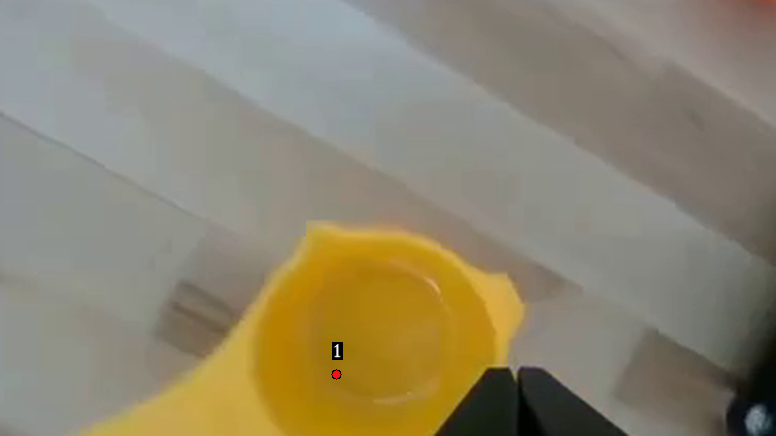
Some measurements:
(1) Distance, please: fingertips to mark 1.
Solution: Around 13.6 centimetres.
